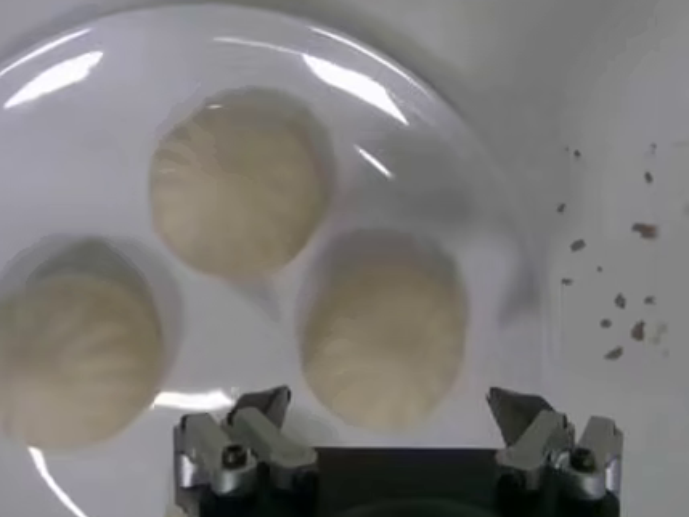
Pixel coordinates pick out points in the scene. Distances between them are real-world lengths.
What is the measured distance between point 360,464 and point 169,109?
0.614 ft

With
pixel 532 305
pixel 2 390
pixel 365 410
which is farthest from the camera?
pixel 532 305

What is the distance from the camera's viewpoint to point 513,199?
0.838 ft

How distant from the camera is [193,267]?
244mm

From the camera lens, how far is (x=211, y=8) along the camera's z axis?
24.1 cm

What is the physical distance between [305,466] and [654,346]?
231 millimetres

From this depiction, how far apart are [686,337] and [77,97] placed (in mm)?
338

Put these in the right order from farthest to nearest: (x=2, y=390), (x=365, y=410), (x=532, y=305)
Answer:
1. (x=532, y=305)
2. (x=365, y=410)
3. (x=2, y=390)

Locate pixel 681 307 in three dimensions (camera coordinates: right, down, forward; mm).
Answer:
(189, 27, 284)

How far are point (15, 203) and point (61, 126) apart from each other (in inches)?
1.66

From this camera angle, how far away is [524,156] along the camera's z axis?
27.8cm

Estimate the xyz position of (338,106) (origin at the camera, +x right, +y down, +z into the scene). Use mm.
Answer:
(-3, -73, 255)

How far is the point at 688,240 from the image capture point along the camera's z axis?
0.28m

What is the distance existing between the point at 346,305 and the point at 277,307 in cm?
4.3

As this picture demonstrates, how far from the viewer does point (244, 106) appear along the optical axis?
0.824 ft

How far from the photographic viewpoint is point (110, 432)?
23.3 centimetres

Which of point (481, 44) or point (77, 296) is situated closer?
point (77, 296)

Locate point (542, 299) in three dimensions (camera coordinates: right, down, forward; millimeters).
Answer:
(102, 21, 267)

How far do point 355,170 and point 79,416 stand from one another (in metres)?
0.17

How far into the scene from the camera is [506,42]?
277 millimetres

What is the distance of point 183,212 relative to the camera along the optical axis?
23.0cm

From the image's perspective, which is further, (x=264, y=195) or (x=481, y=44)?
(x=481, y=44)
